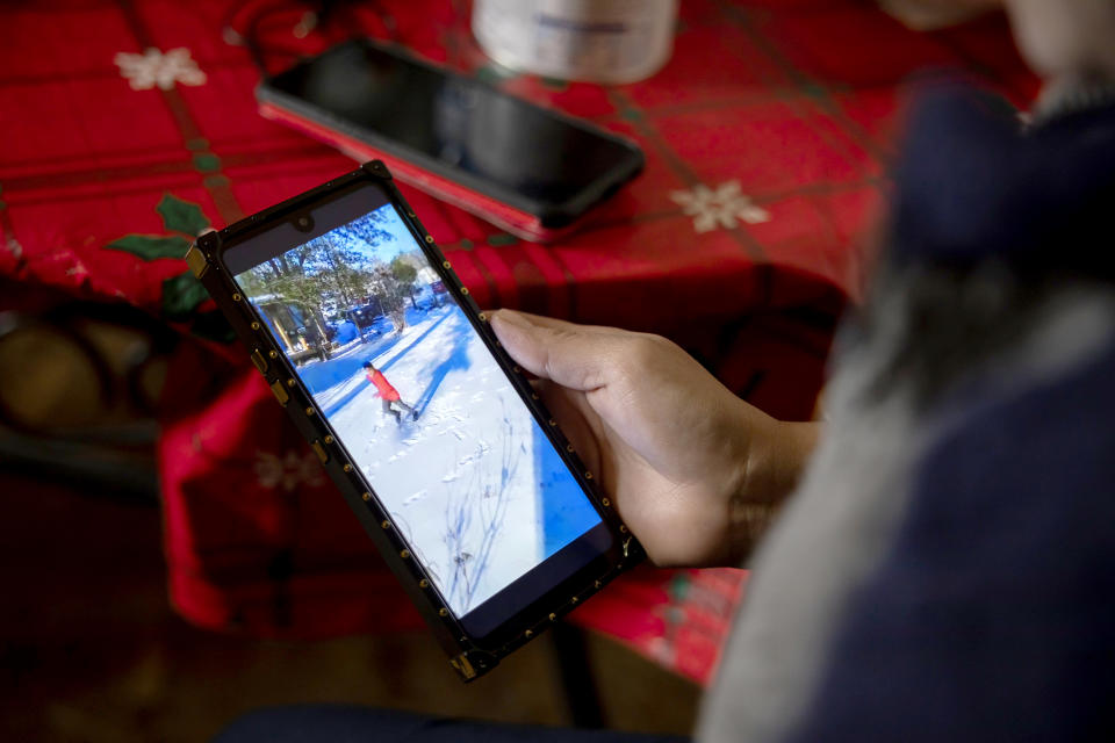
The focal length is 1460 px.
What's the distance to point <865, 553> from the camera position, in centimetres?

~30.2 centimetres.

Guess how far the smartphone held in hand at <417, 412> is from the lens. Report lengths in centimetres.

~48.7 centimetres.

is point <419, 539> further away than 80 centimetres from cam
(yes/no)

No.

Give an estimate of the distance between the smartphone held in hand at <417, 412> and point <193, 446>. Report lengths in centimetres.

~9.3 centimetres.

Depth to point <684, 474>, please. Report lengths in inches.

~19.7 inches.

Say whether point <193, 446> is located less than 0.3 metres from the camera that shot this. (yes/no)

No.

